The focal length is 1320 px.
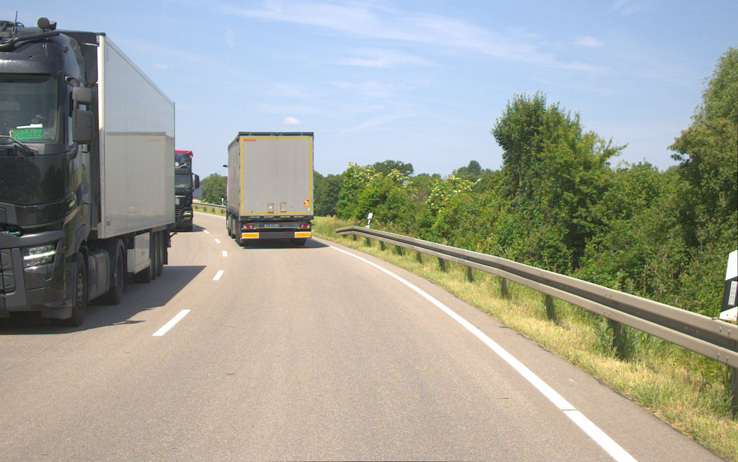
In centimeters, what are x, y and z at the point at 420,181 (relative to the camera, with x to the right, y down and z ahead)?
(311, -253, 7597)

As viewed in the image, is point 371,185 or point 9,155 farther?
point 371,185

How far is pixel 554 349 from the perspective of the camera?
47.0ft

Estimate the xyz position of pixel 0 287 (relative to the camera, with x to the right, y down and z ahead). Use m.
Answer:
(-4.66, 0.78, 16.79)

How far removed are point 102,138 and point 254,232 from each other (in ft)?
87.5

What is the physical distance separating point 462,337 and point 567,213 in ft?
74.5

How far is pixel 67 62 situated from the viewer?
1708cm

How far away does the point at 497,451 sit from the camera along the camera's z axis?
8.34 m

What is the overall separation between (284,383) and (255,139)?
106 ft

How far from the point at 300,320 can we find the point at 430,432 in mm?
8667

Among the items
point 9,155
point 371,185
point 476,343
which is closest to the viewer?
point 476,343

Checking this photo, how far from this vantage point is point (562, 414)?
976 cm

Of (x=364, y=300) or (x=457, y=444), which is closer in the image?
(x=457, y=444)

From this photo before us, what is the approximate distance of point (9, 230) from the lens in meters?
16.7

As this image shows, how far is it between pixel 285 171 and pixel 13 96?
1017 inches

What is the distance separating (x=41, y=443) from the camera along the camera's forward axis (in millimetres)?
8617

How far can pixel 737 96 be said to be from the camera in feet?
223

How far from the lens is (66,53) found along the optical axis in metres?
17.1

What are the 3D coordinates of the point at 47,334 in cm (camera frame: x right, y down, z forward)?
(-387, 130, 1599)

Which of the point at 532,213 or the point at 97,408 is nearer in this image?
the point at 97,408

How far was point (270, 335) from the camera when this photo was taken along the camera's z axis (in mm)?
15765

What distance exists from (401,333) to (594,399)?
550 cm

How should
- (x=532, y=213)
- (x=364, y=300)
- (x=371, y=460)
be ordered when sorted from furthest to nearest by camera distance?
(x=532, y=213), (x=364, y=300), (x=371, y=460)
